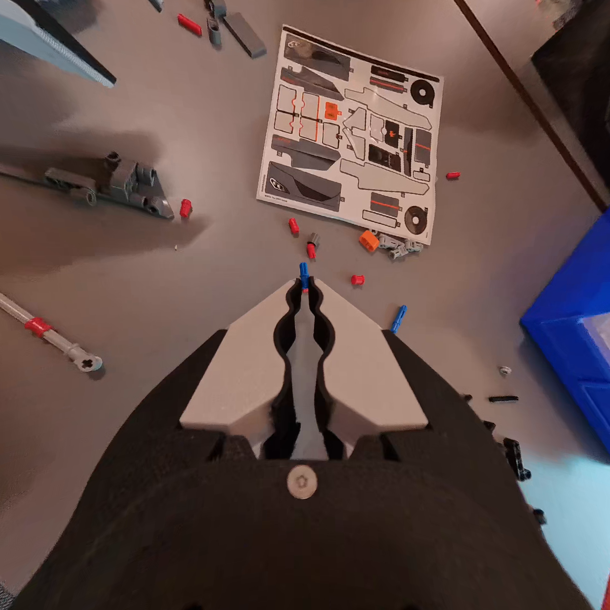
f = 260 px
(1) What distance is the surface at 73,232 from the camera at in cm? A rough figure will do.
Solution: I'd estimate 14 cm.
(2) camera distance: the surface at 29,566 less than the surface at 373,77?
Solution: Yep
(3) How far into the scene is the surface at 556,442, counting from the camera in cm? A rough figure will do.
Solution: Roughly 24 cm from the viewpoint.
